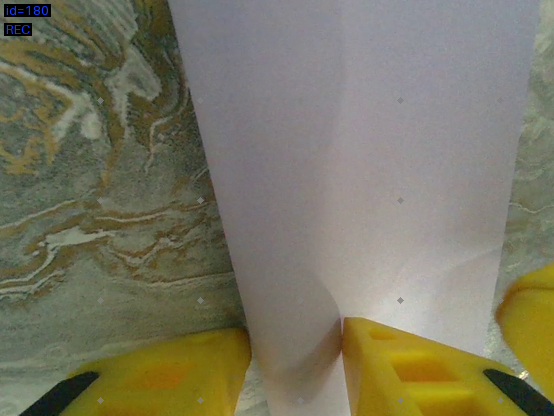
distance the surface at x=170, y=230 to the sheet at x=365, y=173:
4.8 centimetres.
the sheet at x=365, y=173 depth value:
8.5 centimetres.
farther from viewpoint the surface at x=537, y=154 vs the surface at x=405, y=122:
The surface at x=537, y=154.
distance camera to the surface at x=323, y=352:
9.4 centimetres.
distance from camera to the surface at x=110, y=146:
6.3 centimetres.
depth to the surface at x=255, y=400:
10.1 centimetres.
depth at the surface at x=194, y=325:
8.4 centimetres.
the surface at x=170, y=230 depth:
7.3 centimetres.
